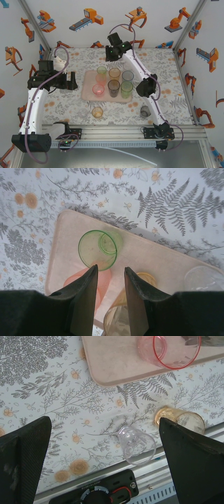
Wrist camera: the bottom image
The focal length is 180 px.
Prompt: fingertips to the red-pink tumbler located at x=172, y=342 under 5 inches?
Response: no

